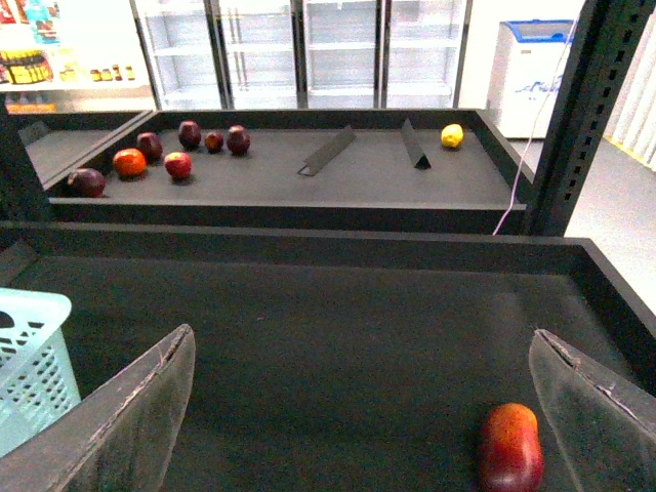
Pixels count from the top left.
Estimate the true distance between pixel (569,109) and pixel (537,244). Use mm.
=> 236
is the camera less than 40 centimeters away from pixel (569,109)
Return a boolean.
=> False
